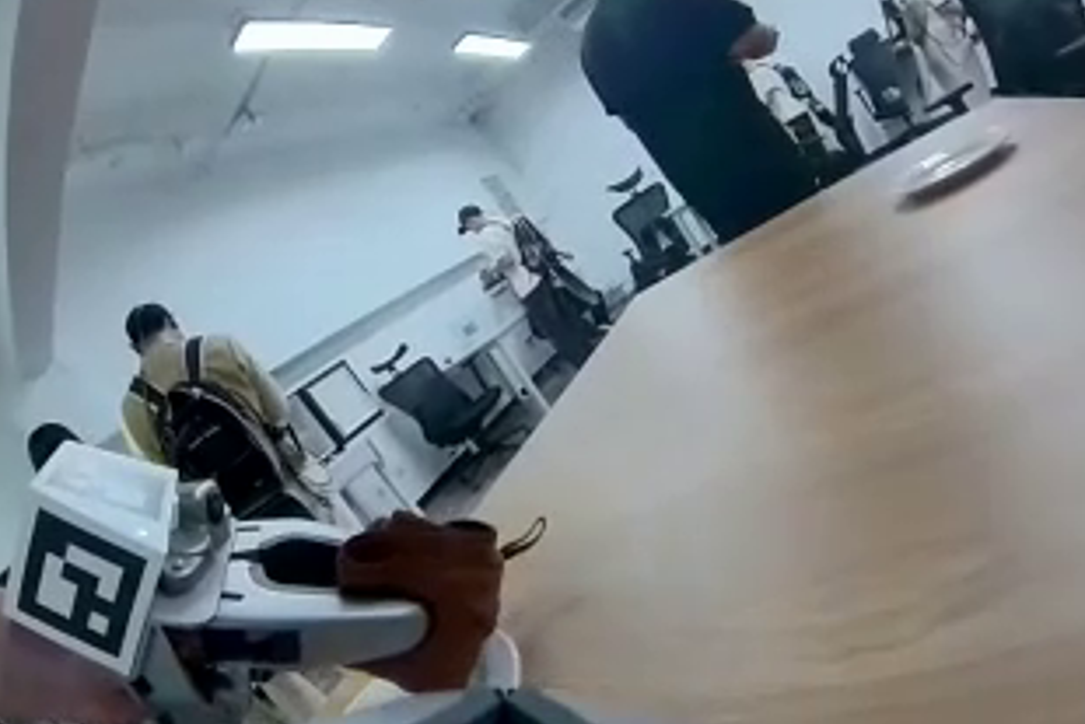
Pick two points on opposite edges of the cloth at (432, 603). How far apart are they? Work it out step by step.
Actual span: about 7.6 cm
Opposite edges: (340, 594), (497, 611)
Span in the image = sqrt((497 - 340)^2 + (611 - 594)^2) = 158 px
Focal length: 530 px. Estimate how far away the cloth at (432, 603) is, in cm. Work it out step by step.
Distance = focal length * actual span / span in the image = 530 * 7.6 / 158 = 25.5 cm
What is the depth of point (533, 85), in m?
5.19
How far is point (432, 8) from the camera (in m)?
3.72
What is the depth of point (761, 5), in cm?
371.9
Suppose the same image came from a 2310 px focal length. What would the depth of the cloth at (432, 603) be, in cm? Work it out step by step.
Distance = focal length * actual span / span in the image = 2310 * 7.6 / 158 = 111.1 cm
